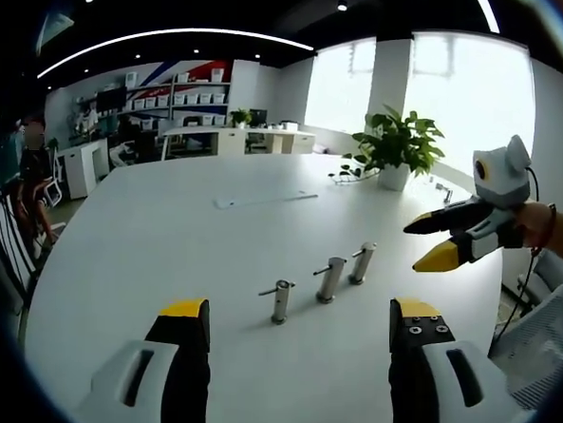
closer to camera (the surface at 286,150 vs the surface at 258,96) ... The surface at 286,150.
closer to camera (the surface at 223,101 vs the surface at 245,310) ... The surface at 245,310.
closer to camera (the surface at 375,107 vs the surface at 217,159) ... The surface at 217,159.
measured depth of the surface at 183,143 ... 14 feet.
